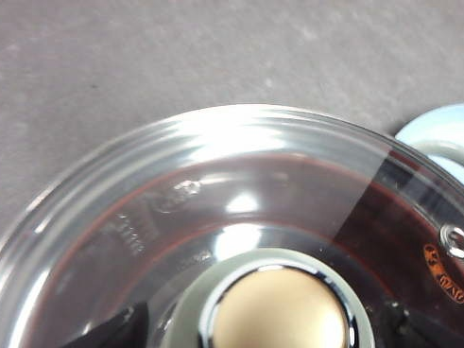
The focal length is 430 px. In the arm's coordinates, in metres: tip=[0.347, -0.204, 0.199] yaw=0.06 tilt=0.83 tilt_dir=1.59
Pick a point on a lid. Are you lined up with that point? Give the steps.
Lid: pixel (215, 212)
Spot straight below the gripper: (265, 314)
Error right in the image ≈ -0.024 m
Error up in the image ≈ 0.081 m
Image right, in the arm's axes = (cos(yaw), sin(yaw)) = (cos(0.06), sin(0.06)) = (0.998, 0.060)
Image up, in the arm's axes = (-sin(yaw), cos(yaw)) = (-0.060, 0.998)
Move = error right · image right + error up · image up = -0.024 · (0.998, 0.060) + 0.081 · (-0.060, 0.998) = (-0.029, 0.079) m
New position = tip + move = (0.347, -0.204) + (-0.029, 0.079) = (0.318, -0.125) m
Length of the move = √((-0.029)² + 0.079²) = 0.084 m
Lined up (within 0.02 m)? 0.084 ≥ 0.02, so no
